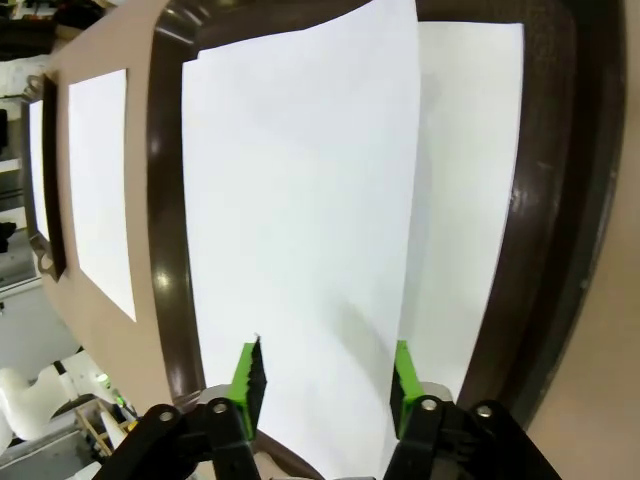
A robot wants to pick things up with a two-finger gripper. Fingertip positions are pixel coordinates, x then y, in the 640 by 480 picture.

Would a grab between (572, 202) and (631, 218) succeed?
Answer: Yes

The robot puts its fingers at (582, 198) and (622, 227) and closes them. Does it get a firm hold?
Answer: Yes

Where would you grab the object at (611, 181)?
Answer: [[575, 197], [629, 217]]

